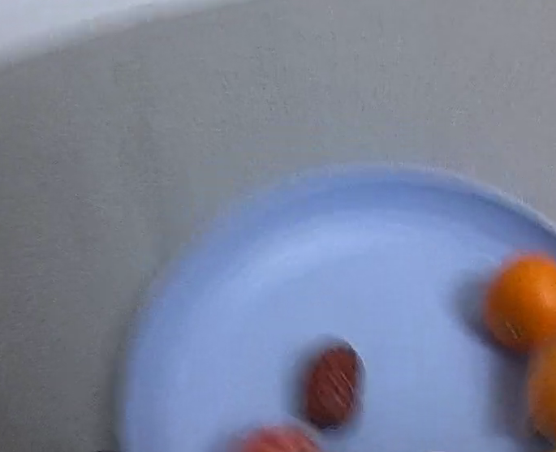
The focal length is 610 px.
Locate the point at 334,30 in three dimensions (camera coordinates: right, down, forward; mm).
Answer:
(35, -123, 362)

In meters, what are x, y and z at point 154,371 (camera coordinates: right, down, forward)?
(-0.045, 0.052, 0.212)

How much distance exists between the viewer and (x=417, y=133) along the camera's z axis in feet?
1.003

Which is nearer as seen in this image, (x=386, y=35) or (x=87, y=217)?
(x=87, y=217)

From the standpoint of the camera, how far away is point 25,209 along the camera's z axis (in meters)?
0.293

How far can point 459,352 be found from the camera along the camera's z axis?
0.226 metres

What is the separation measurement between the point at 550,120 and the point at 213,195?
18.8 centimetres

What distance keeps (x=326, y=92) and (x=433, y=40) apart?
0.083 m

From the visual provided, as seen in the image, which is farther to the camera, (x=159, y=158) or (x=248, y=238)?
(x=159, y=158)

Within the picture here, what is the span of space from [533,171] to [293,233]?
13.3 cm

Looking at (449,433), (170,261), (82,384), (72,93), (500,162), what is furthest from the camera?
(72,93)

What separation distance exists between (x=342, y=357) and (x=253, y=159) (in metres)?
0.124

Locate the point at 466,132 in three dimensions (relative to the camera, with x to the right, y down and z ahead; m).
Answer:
(0.098, -0.051, 0.305)

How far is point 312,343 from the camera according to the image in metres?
0.230

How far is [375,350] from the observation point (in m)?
0.228

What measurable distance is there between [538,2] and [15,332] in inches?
15.13

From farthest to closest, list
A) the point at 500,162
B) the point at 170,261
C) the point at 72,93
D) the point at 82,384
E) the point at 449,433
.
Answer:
the point at 72,93 > the point at 500,162 > the point at 170,261 > the point at 82,384 > the point at 449,433

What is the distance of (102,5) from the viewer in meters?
0.399

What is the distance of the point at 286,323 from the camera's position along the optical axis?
23.4cm

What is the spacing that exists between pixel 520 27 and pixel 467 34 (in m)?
0.040

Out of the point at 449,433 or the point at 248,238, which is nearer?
the point at 449,433

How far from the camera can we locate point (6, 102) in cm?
34.7

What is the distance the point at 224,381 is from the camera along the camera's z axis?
0.219m
